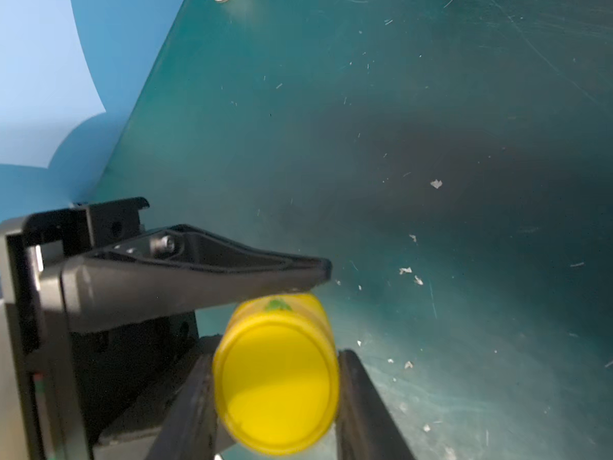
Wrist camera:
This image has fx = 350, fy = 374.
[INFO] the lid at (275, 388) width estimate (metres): 0.030
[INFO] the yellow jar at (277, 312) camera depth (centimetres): 8.5
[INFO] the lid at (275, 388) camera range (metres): 0.082
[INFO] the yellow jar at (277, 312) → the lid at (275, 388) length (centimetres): 1.6
